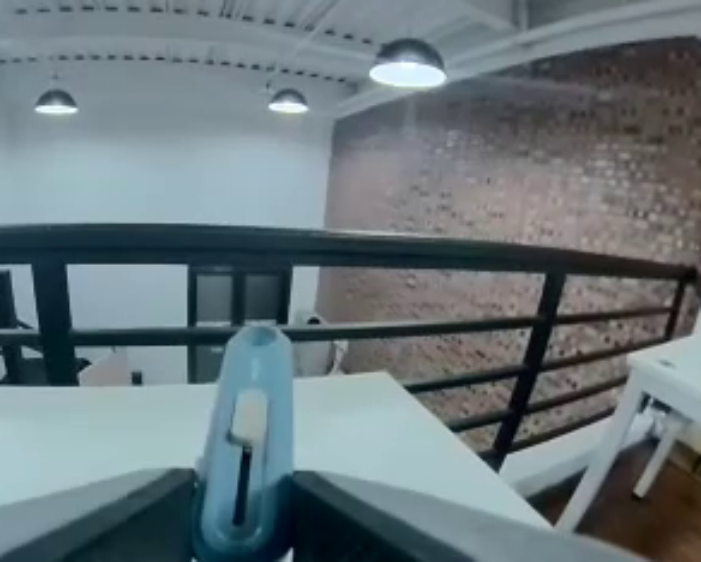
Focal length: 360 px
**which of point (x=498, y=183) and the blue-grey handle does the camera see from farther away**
point (x=498, y=183)

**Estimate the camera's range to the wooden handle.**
not in the image

